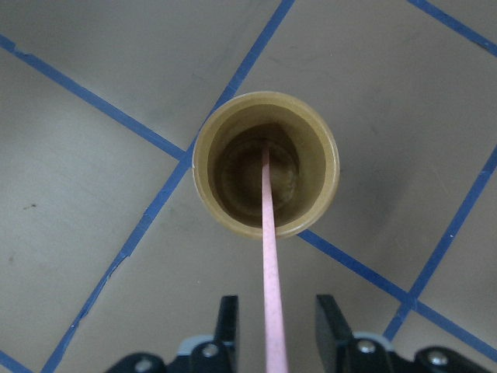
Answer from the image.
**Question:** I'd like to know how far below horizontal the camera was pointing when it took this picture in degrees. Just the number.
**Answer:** 88

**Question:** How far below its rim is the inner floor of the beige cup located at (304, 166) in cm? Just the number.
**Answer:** 11.7

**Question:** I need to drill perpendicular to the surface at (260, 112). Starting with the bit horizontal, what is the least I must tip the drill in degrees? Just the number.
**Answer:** 3

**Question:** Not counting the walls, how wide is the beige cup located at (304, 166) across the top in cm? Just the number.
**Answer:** 7.3

